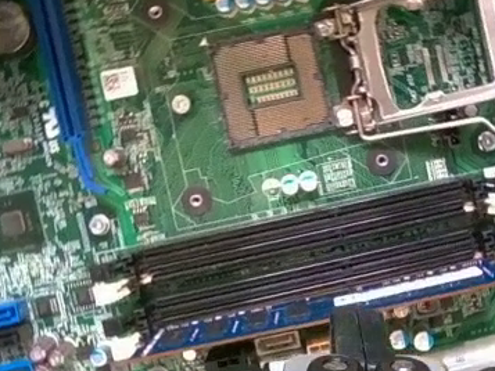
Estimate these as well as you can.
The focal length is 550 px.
**Which side of the photo, bottom or top, should a crop start from so that the processor socket disappears before the ram?
Options: top | bottom**
top

**Treating the picture as a map oriented with south at the top, which is further south: the processor socket or the ram?
Options: the processor socket | the ram**
the processor socket

